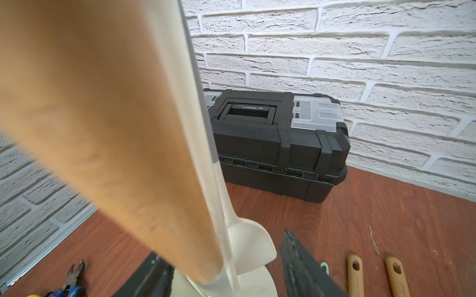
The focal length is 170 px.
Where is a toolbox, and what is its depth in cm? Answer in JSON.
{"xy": [280, 134], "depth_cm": 31.7}
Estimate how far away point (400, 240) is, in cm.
33.8
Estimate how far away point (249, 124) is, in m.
0.343
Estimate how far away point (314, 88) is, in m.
0.405
